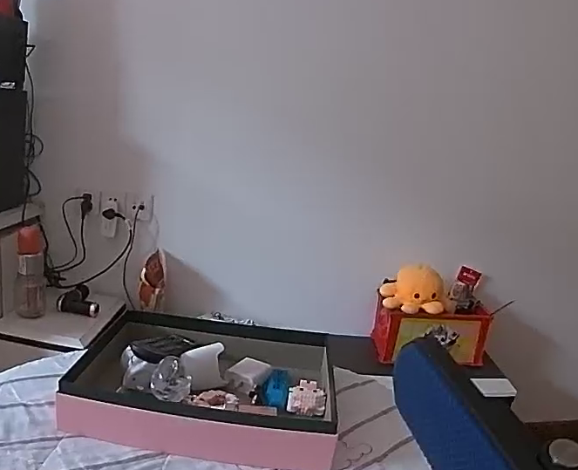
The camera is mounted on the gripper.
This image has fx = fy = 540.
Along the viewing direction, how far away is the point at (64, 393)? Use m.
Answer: 0.48 m.
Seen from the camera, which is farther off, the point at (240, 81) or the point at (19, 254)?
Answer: It's the point at (240, 81).
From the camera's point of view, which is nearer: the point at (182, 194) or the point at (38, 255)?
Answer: The point at (38, 255), by the look of it.
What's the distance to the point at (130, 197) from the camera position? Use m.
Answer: It's 1.59 m away.
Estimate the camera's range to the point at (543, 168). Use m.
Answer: About 1.61 m from the camera.
